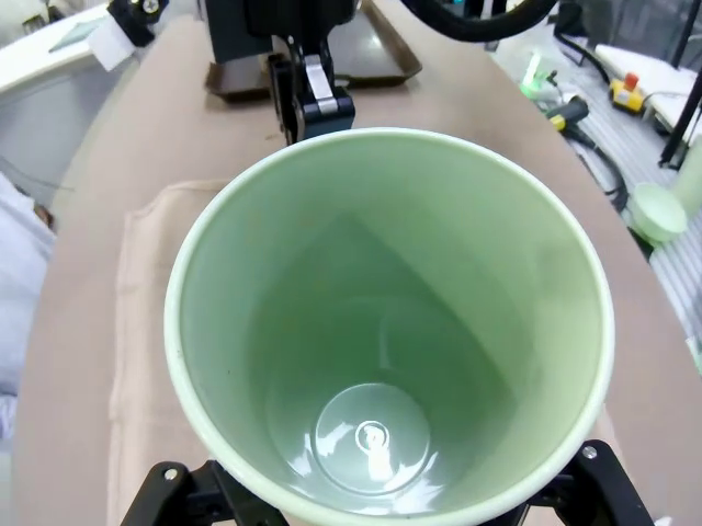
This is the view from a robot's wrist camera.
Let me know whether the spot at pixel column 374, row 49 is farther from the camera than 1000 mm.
Nope

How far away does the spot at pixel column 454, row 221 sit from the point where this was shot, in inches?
Around 4.6 in

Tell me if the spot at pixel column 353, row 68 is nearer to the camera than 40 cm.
Nope

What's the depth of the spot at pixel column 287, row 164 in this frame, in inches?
Around 4.0 in

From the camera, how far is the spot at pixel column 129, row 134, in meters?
Around 0.444 m

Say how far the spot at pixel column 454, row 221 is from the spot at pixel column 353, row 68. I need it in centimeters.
Around 48.3 cm

